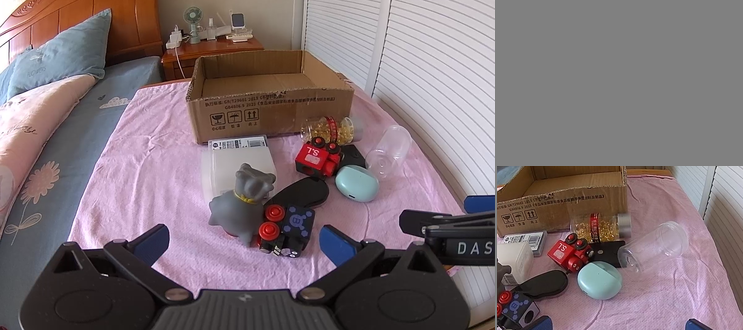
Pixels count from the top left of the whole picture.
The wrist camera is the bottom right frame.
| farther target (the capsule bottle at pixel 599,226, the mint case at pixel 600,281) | the capsule bottle |
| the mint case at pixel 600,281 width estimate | 58 millimetres |
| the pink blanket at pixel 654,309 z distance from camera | 250 millimetres |
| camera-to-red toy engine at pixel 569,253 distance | 275 millimetres |
